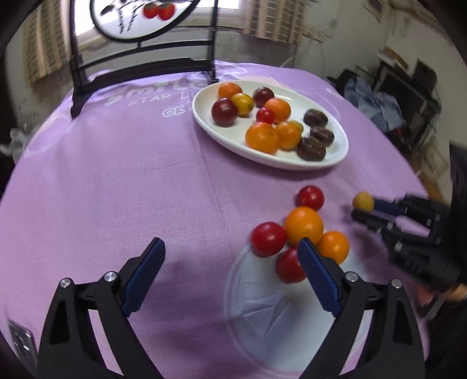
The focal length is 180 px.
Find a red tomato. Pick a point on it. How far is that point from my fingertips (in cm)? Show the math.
Where the fingertips would meet: pixel (230, 238), depth ≈ 13.1 cm
Red tomato: pixel (268, 236), depth ≈ 14.2 cm
Ahead = object depth - fingertip depth = 14.2 - 13.1 = 1.1 cm
Right of the fingertips ≈ 3.1 cm
Down from the fingertips ≈ 0.2 cm
Straight-line distance = √(ahead² + right² + down²) = √(1.1² + 3.1² + 0.2²) = 3.3 cm
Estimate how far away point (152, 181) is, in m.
0.187
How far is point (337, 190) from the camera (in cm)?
21.3
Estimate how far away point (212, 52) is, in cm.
32.0
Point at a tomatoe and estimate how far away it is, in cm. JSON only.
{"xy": [289, 270], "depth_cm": 12.9}
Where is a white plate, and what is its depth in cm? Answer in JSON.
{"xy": [208, 96], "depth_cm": 27.1}
